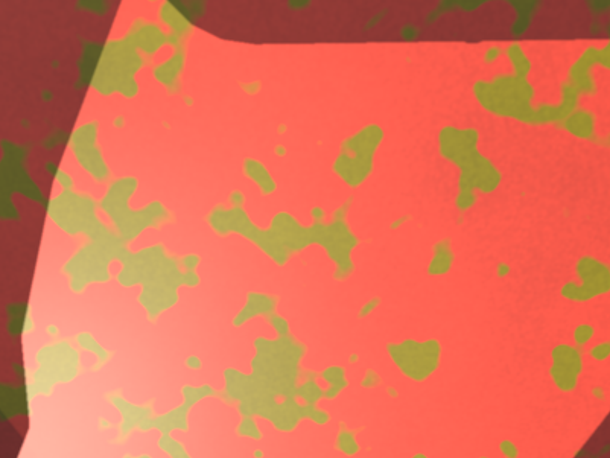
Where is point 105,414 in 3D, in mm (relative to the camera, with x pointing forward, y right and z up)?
(108, -26, -24)

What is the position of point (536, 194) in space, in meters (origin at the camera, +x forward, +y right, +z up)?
(0.104, 0.027, 0.004)

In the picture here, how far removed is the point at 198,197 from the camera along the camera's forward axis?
101mm

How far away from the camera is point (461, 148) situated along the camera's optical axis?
0.102 metres

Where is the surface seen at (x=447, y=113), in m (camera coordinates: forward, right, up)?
(0.101, 0.016, 0.013)

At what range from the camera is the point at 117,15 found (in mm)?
94

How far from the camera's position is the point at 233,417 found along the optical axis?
4.33 inches

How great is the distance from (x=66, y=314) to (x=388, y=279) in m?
0.040

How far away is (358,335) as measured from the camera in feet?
0.354

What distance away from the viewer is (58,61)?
3.73 inches

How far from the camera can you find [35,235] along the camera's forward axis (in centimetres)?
10.0

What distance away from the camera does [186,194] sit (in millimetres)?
101

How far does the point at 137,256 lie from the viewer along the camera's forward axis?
10.2 cm
